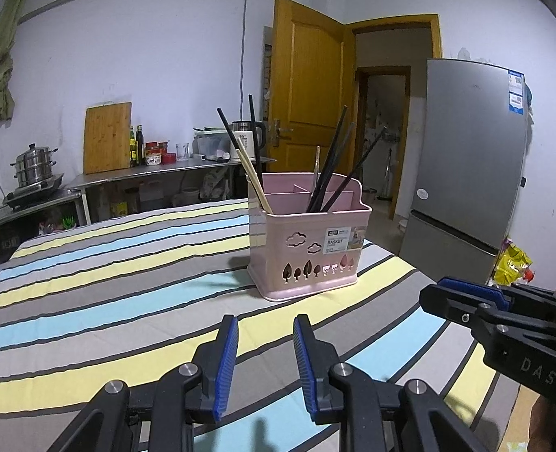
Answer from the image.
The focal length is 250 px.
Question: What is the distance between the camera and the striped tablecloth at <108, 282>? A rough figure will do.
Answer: 0.3 m

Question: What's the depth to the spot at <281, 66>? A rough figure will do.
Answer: 1.4 m

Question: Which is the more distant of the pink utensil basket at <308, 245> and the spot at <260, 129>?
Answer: the spot at <260, 129>

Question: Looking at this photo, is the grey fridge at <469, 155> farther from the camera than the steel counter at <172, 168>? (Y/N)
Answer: N

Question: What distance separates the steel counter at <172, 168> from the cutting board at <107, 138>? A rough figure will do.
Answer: 0.6 m

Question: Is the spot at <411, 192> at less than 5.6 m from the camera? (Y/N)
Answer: Y

